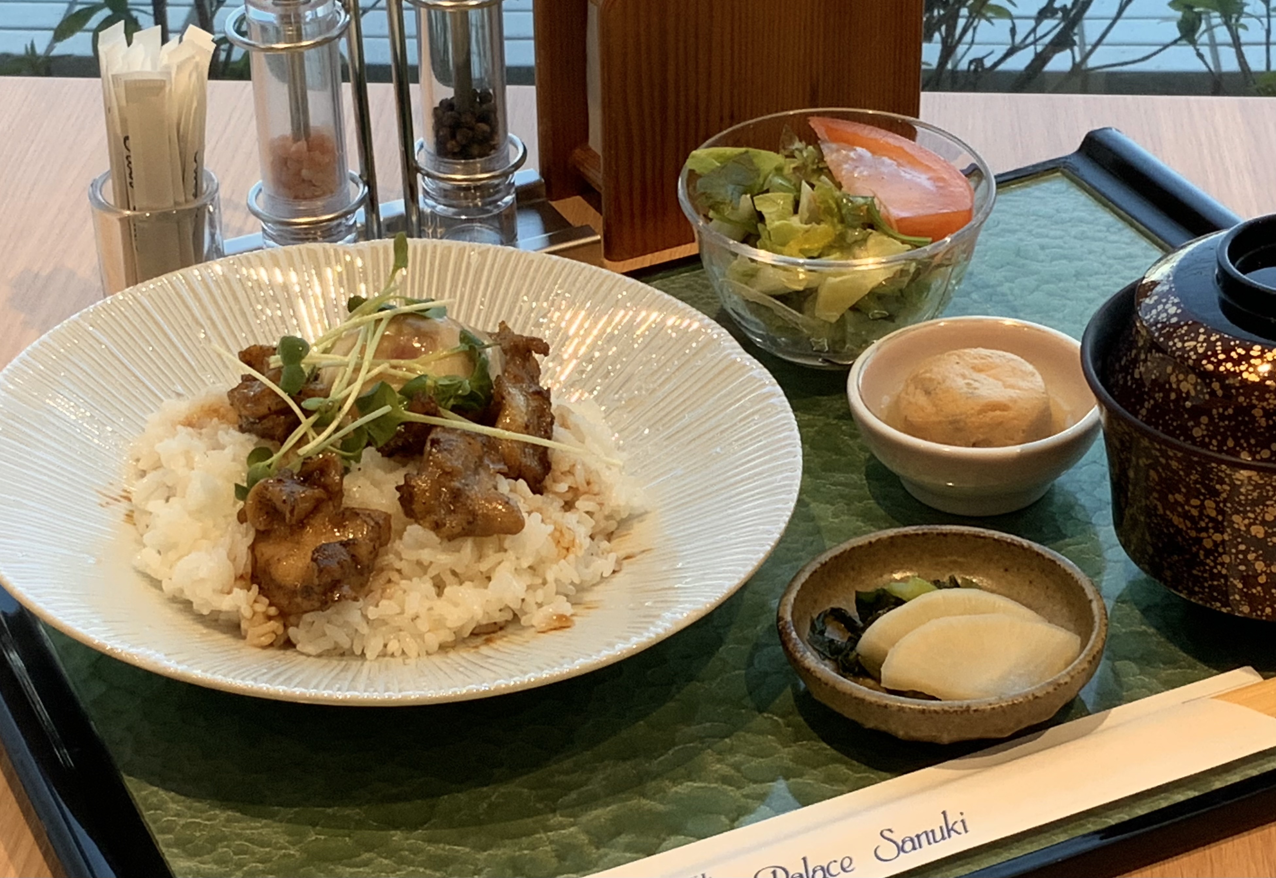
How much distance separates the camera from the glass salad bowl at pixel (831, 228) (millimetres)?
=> 779 millimetres
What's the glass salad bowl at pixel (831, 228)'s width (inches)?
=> 4.1 inches
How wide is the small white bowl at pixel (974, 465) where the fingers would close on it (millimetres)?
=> 82 millimetres
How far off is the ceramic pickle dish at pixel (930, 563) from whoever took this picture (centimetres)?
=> 68.3 centimetres
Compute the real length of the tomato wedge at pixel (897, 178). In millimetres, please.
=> 69 millimetres
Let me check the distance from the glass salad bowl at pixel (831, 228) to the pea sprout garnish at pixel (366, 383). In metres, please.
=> 0.186 metres
